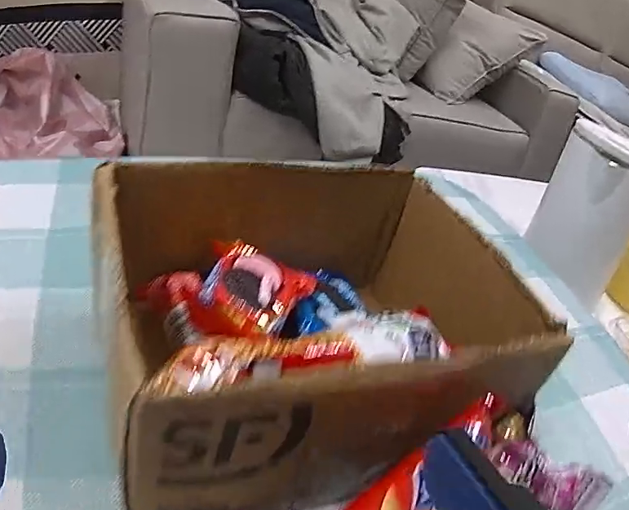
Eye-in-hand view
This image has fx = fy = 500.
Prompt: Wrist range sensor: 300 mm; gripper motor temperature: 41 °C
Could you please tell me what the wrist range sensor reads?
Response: The wrist range sensor reads 300 mm.

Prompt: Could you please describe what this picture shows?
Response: An open cardboard box holding colourful snack packets sits on a checked tablecloth, with more packets beside it and a grey sofa in the background.

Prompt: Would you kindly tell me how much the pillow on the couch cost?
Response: Sorry, I can't tell its price.

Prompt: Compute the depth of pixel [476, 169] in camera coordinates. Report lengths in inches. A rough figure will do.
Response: 59 in

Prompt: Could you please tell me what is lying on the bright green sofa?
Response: The sofa is grey; clothes and cushions.

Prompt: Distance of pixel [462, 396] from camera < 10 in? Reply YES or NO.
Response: YES

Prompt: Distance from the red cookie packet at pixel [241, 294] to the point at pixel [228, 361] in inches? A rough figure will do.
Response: 3 in

